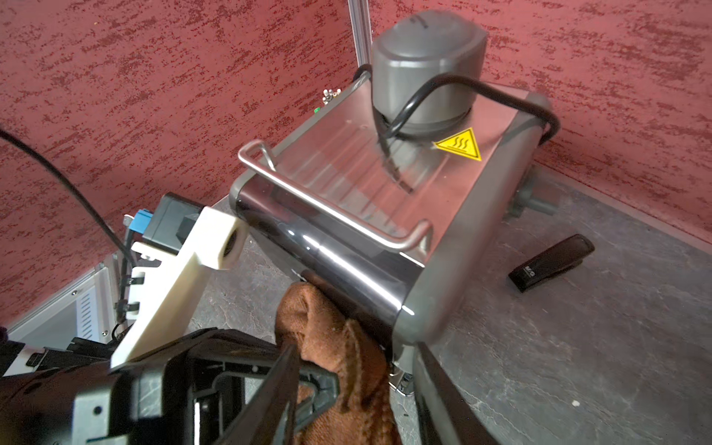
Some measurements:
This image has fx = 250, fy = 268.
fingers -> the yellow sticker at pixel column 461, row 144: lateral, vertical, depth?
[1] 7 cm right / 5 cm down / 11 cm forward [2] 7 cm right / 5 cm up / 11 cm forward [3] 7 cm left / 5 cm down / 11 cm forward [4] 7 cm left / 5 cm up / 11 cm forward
[2] 7 cm right / 5 cm up / 11 cm forward
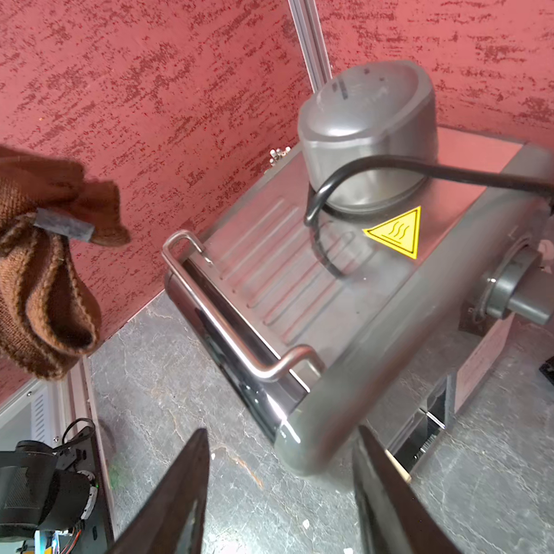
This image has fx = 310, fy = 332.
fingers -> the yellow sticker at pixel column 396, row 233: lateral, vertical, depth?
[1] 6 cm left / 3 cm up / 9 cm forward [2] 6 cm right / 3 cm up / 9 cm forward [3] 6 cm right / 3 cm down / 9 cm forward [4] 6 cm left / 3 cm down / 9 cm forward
[2] 6 cm right / 3 cm up / 9 cm forward
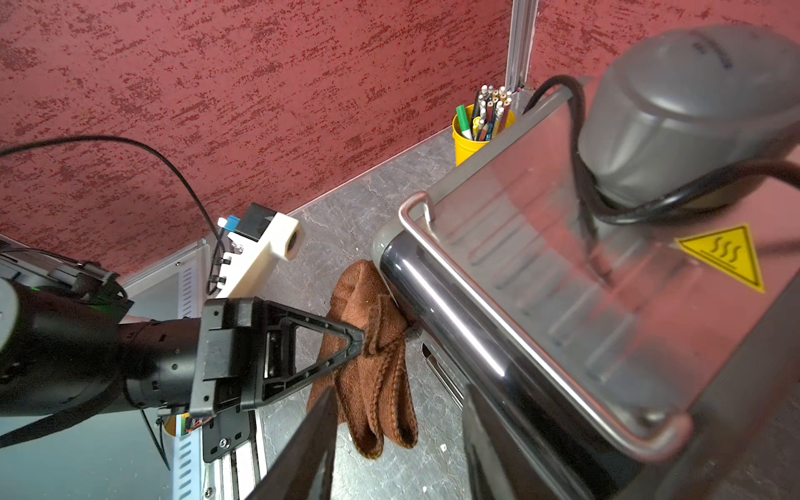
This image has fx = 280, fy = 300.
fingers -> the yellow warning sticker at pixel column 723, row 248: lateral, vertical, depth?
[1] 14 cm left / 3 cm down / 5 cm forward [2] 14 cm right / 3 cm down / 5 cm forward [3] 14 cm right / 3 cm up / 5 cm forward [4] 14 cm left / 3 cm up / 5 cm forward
[3] 14 cm right / 3 cm up / 5 cm forward
